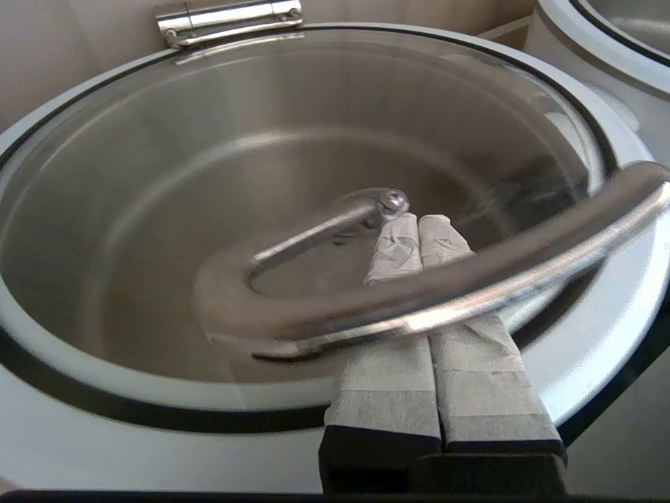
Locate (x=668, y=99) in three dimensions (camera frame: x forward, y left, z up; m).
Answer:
(0.297, -0.232, 0.106)

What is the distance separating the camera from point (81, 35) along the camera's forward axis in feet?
1.203

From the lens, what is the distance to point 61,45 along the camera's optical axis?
1.194 feet

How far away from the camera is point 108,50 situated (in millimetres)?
380

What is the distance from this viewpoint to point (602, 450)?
28.4 centimetres

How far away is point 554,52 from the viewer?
0.372 meters

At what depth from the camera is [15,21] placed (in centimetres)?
34.3

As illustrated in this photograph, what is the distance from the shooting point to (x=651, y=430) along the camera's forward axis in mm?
290

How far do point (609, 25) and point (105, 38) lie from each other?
1.291 ft

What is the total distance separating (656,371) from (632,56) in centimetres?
23.1

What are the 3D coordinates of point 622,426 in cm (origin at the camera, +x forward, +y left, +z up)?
(29.2, -19.7, -12.0)

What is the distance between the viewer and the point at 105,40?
1.232ft

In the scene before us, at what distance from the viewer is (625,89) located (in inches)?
12.57

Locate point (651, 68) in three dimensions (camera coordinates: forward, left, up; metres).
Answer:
(0.304, -0.224, 0.129)
